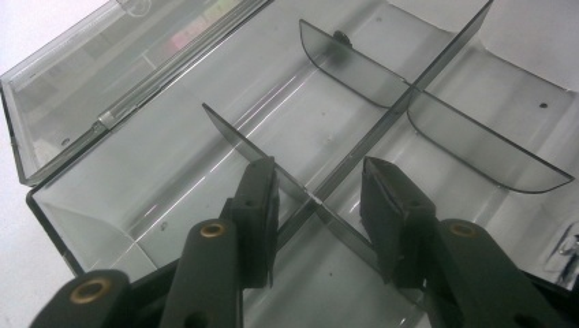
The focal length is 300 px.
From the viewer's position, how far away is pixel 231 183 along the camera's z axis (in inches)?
5.18

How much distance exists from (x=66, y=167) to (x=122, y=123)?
0.070ft

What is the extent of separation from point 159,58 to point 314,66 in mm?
89

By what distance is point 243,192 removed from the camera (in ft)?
0.255

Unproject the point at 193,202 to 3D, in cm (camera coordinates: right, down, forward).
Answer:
(-4.2, 1.7, 13.0)

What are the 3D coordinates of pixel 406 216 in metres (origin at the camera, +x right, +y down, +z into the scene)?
(0.025, 0.011, 0.063)

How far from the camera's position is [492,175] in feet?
0.402

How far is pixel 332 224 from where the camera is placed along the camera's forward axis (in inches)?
4.26

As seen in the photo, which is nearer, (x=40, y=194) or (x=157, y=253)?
(x=40, y=194)

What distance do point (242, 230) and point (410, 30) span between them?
0.145 metres

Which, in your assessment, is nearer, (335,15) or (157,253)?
(157,253)

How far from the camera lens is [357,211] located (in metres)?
0.122

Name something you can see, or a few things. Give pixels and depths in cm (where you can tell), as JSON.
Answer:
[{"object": "short cross divider", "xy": [235, 140]}, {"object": "long divider", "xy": [410, 88], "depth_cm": 11.6}]

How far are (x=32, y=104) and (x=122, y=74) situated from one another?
0.169 ft

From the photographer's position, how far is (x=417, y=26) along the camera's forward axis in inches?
6.25

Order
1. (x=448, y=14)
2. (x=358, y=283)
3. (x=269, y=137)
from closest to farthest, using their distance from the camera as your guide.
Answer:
1. (x=358, y=283)
2. (x=269, y=137)
3. (x=448, y=14)

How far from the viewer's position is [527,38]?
150mm

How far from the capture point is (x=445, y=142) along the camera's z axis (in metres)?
0.130
